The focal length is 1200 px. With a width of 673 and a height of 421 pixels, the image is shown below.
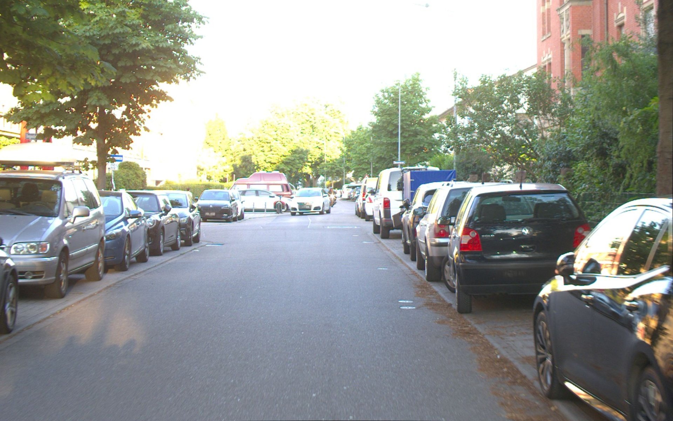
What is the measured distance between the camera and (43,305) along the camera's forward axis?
1515 cm

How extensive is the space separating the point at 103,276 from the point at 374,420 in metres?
11.4

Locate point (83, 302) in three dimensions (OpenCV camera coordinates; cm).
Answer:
(-329, 126, 1573)

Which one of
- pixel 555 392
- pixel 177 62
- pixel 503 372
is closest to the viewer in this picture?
pixel 555 392

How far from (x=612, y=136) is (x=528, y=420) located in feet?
51.8

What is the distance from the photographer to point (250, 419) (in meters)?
7.80

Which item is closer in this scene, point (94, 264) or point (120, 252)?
point (94, 264)

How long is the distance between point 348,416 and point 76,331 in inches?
220

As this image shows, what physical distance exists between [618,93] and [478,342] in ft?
29.4

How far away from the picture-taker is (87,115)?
30.3m

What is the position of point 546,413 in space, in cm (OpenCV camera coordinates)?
(145, 141, 821)

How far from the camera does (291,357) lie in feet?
34.6

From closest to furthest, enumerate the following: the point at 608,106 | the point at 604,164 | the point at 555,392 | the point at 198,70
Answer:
the point at 555,392 → the point at 608,106 → the point at 604,164 → the point at 198,70

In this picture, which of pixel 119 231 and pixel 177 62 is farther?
pixel 177 62

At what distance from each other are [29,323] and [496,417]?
687 cm

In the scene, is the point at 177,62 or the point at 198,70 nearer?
the point at 177,62

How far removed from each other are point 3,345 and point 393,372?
13.8 feet

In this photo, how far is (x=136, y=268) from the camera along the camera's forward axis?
21.2m

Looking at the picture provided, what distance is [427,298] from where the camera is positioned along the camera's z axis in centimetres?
1613

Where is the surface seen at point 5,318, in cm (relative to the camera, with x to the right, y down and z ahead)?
(-321, 109, 1173)

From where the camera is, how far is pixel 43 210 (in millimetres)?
16239

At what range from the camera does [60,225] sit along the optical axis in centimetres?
1594

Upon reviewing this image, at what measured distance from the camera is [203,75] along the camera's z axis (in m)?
33.1
